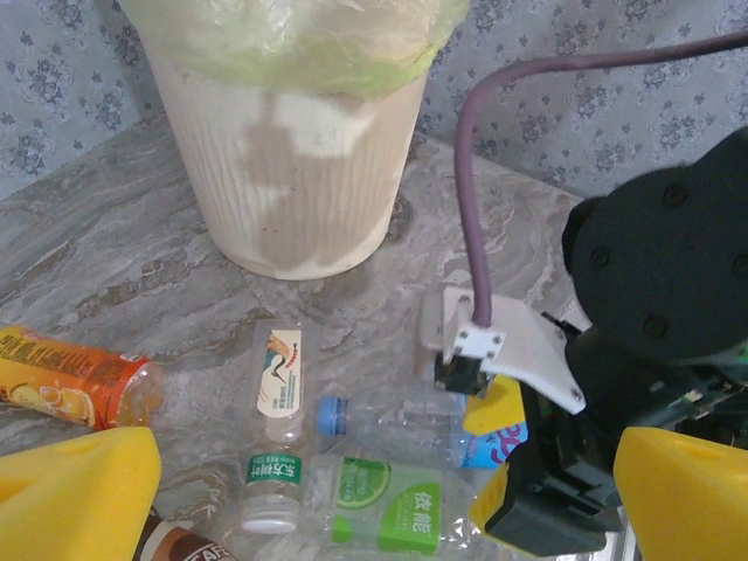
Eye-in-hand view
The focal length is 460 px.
Query: Would a rightward swipe starting at the blue-capped bottle at (397, 427), as seen by the camera, head toward the orange-filled bottle at (70, 380)?
a) no b) yes
Result: a
Query: Would a rightward sideways sweep of the gripper, in the camera's view, be the direction that could clip the orange-filled bottle at (70, 380)?
a) no b) yes
Result: a
